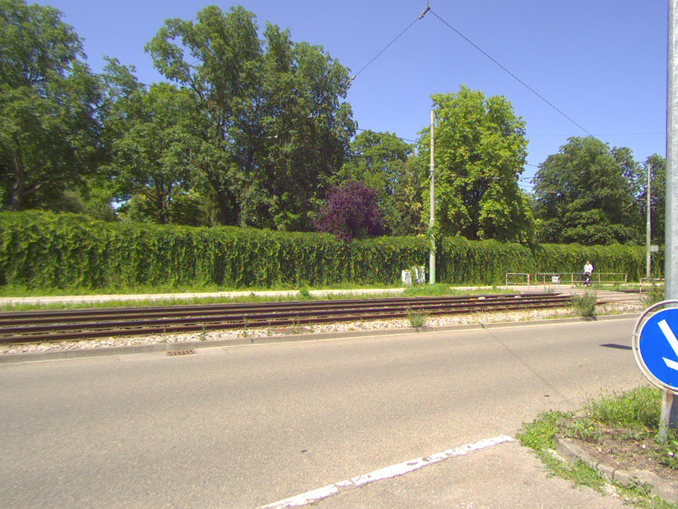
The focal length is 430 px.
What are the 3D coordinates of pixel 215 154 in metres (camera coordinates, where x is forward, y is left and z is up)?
(26.21, 7.31, 5.67)

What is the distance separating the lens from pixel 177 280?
1975 cm

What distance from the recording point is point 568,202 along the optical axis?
4409 centimetres

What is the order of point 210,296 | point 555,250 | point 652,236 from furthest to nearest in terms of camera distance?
point 652,236, point 555,250, point 210,296

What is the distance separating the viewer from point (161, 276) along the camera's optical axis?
1945 cm

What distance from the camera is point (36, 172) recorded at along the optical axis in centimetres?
2756

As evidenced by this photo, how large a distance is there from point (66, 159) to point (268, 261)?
13943mm

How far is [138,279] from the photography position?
62.2 ft

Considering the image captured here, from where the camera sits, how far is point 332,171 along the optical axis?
1125 inches

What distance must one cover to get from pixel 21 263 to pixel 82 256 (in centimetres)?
197

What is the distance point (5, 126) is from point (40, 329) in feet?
51.0

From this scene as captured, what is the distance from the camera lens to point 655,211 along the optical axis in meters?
47.4

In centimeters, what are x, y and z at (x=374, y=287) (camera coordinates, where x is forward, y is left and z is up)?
(1959, -161, -147)

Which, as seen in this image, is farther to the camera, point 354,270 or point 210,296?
point 354,270

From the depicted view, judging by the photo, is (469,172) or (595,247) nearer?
(469,172)

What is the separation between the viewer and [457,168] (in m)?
34.4

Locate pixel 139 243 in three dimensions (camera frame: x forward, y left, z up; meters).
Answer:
(19.02, 8.54, 0.43)

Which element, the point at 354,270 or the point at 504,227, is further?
the point at 504,227

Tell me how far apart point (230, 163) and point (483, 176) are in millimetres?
20228

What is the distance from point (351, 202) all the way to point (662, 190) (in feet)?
105

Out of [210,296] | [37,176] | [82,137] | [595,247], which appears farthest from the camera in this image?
[595,247]

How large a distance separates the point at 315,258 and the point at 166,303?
31.4ft

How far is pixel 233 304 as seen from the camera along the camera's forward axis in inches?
588
